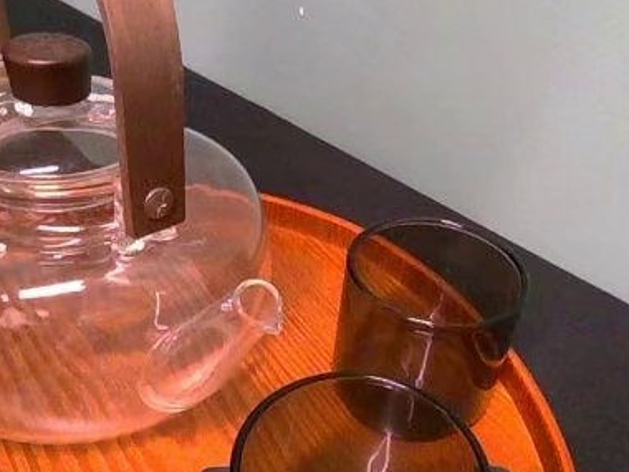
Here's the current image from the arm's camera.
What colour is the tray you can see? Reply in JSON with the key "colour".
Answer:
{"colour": "orange"}
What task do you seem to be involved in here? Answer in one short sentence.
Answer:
It looks like handling or arranging a tea set on a tray.
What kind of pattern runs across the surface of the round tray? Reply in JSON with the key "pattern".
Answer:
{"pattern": "wood grain"}
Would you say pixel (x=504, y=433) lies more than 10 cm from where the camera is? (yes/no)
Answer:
Yes.
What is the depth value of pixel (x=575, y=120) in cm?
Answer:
34.5
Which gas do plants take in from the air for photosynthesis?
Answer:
Carbon dioxide
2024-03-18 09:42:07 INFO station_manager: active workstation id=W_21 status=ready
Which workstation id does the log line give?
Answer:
W_21
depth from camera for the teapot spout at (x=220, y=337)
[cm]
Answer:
20.9
